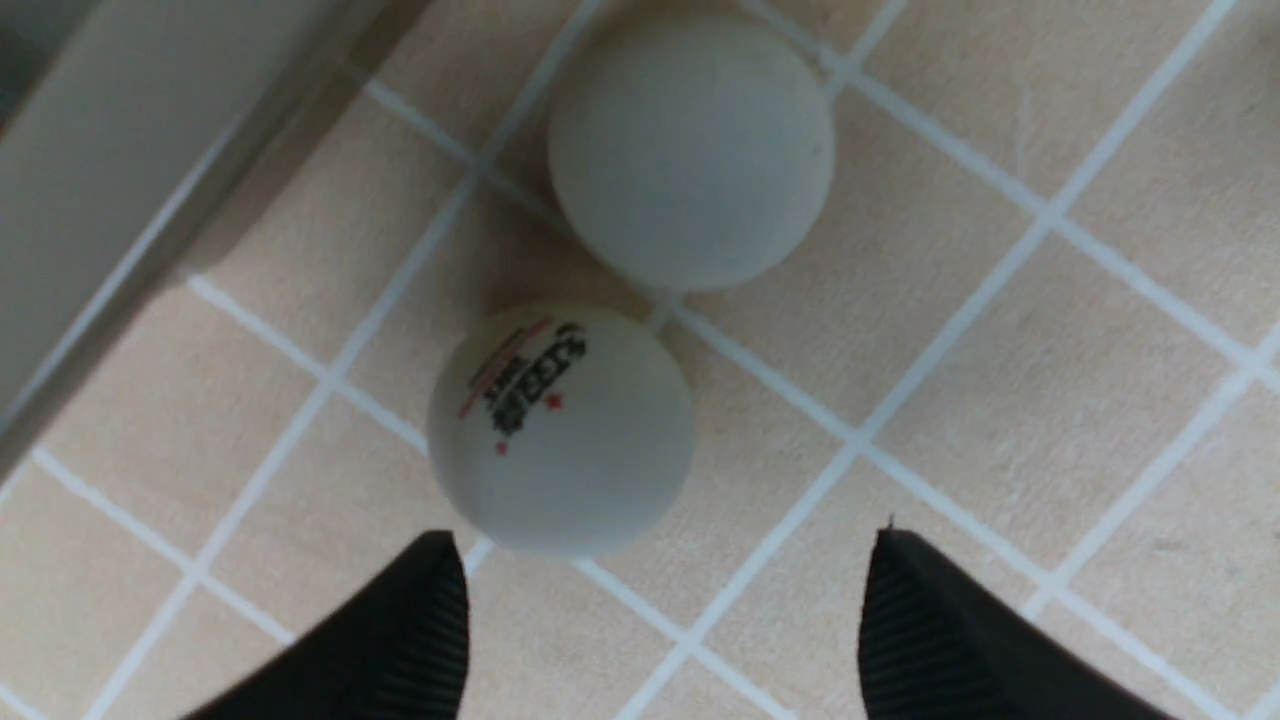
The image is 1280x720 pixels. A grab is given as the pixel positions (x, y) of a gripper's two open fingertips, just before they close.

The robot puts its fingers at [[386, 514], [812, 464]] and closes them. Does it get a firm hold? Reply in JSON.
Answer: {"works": true}

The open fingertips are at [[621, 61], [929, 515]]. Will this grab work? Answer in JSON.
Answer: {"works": false, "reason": "misses"}

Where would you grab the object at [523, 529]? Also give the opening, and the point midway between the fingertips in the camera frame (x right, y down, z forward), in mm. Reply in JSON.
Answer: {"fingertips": [[440, 284], [712, 547]], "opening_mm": 62, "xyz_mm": [-11, 7, 147]}

